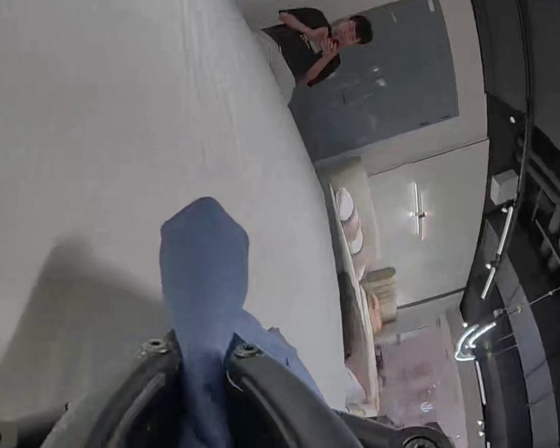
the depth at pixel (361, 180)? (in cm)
339.5 centimeters
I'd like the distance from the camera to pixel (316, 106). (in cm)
295.5 centimeters
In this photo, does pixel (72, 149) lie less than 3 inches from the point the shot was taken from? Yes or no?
No
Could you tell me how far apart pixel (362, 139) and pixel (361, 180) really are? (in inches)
19.2 inches
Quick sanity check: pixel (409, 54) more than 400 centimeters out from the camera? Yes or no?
No
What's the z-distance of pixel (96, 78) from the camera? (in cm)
17.5 centimeters
